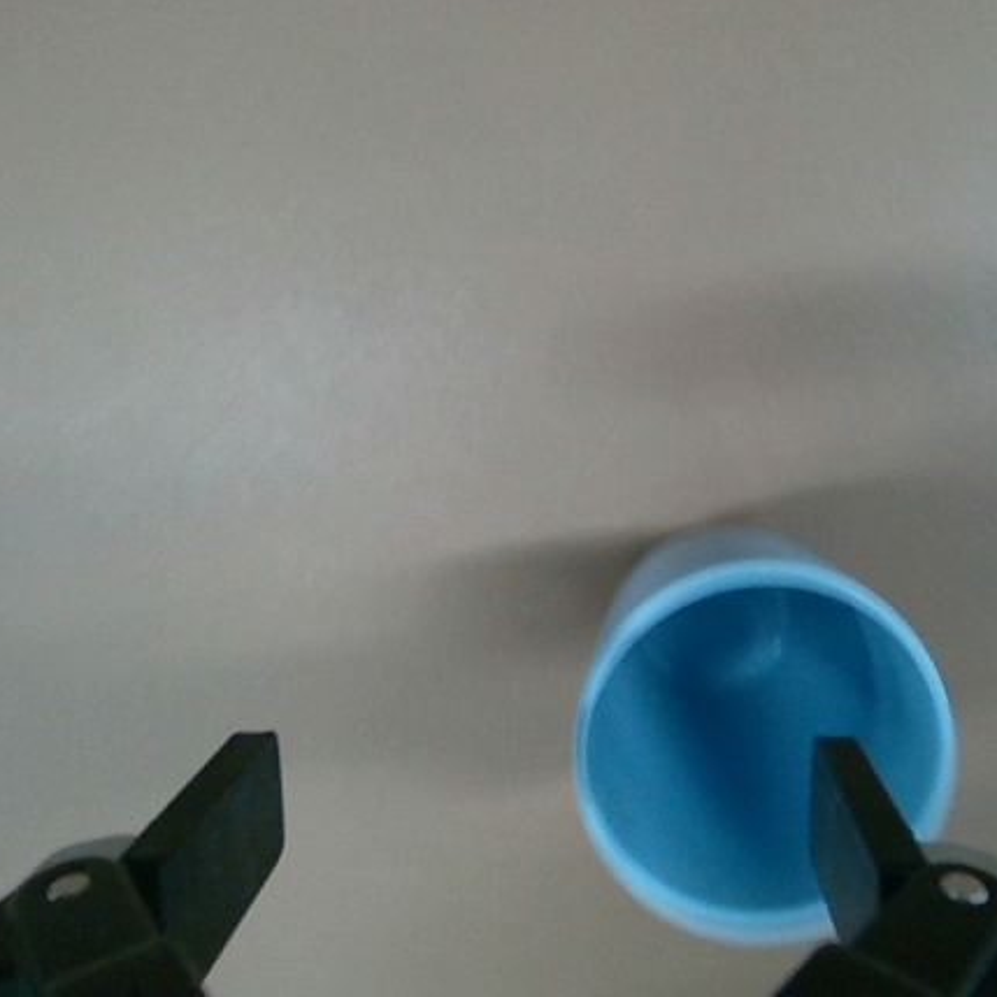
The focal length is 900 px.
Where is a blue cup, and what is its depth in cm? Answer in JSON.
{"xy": [742, 649], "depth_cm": 27.3}
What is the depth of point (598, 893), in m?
0.283
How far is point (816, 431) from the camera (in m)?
0.272
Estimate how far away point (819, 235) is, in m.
0.267
